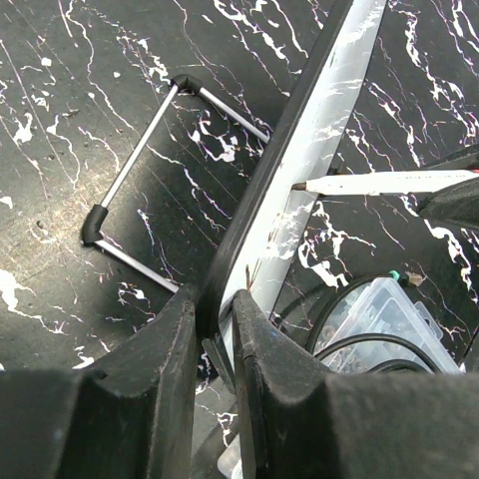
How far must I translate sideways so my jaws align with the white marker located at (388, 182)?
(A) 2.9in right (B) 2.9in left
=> A
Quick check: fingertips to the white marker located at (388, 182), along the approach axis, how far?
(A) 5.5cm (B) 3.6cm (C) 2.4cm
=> A
